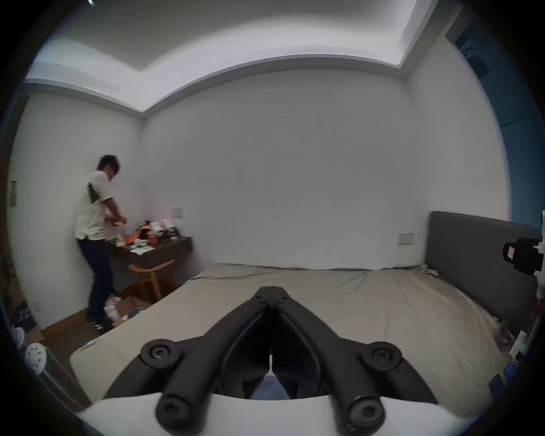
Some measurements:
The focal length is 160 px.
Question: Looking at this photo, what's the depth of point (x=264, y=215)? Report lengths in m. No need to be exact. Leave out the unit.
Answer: 1.30

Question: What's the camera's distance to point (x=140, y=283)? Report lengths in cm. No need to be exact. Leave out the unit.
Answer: 111

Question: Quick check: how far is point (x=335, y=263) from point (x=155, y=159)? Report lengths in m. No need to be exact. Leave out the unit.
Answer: 2.18

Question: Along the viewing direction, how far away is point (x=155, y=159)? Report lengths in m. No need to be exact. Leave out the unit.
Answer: 1.50

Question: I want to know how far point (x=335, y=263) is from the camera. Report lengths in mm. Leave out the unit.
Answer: 1231

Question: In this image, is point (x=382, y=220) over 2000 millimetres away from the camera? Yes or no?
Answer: No.

